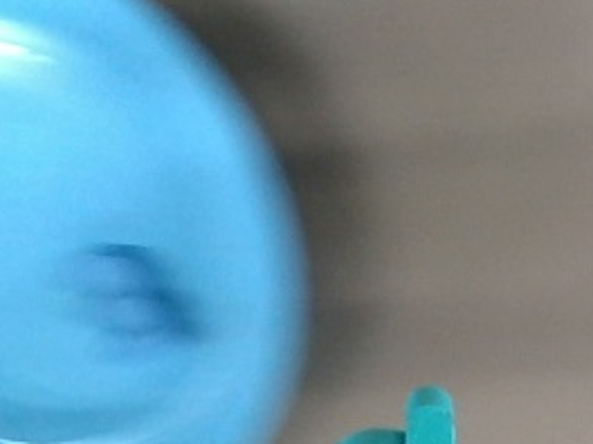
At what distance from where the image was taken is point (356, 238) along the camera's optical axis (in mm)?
252

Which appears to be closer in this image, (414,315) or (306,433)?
(414,315)

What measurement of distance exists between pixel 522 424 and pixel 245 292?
92 millimetres

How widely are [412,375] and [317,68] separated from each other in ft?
0.32

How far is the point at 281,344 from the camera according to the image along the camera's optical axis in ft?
0.83

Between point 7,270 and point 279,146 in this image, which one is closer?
point 279,146

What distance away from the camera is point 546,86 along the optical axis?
220 mm

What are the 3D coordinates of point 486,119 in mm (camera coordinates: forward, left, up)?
(228, -51, 27)

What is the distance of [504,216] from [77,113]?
0.403 feet

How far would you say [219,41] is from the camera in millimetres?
240

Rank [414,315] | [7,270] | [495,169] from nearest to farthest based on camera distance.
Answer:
[495,169] < [414,315] < [7,270]

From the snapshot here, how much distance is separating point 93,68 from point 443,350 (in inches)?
5.03

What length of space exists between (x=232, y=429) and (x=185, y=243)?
0.190 ft

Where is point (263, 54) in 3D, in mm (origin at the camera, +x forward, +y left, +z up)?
(238, 8, 45)

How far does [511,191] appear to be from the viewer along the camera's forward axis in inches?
9.20

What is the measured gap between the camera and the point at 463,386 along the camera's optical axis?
0.26 m

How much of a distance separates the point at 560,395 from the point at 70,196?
0.510 feet

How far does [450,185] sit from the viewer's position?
23.8 centimetres

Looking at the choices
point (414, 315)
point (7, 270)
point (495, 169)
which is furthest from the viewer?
point (7, 270)

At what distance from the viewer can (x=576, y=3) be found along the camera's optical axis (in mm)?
210

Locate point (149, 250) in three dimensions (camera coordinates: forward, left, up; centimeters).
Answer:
(26.6, 4.2, -0.8)

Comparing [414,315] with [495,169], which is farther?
[414,315]

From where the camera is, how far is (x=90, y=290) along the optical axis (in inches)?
10.90
